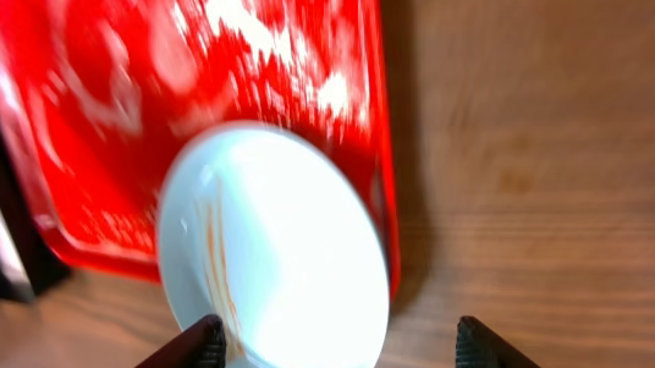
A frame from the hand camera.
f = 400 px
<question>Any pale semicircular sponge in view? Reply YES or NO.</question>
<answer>NO</answer>
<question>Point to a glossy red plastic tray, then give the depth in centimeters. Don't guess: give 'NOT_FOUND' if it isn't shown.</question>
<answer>(62, 153), 37.4 centimetres</answer>
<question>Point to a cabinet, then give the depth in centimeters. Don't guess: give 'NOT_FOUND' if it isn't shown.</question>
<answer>NOT_FOUND</answer>
